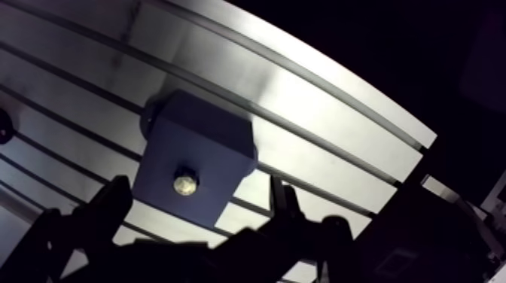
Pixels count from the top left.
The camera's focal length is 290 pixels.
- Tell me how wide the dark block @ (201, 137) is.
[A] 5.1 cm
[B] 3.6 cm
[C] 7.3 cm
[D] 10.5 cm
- C
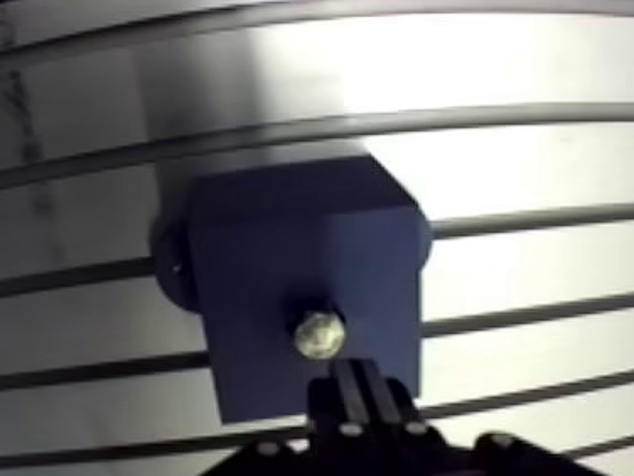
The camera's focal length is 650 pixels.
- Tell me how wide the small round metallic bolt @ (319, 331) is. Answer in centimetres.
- 1.7 cm
